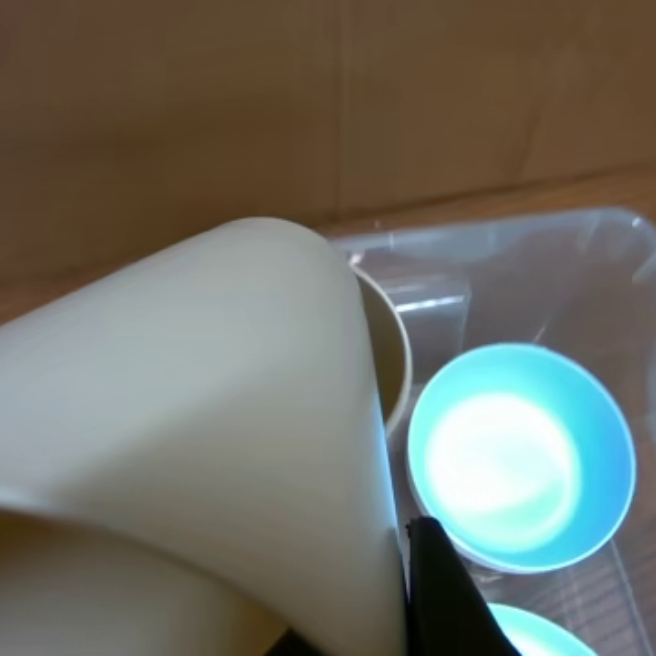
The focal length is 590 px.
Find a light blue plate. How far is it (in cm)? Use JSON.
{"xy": [531, 625], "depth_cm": 30.0}
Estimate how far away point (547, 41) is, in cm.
35.5
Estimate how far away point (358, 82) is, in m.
0.341
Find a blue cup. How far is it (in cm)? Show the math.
Position in the image: (522, 472)
Edge pixels: (442, 371), (602, 546)
Span in pixels = √((602 - 442)² + (546 - 371)²) = 237 px
Actual span ≈ 12.1 cm
Distance = focal length × actual span / span in pixels = 590 × 12.1 / 237 = 30.1 cm
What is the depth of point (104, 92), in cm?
29.9
